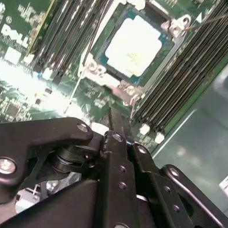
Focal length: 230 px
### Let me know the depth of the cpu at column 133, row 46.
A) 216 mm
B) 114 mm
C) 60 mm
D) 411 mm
A

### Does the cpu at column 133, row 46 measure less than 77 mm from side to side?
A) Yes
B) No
A

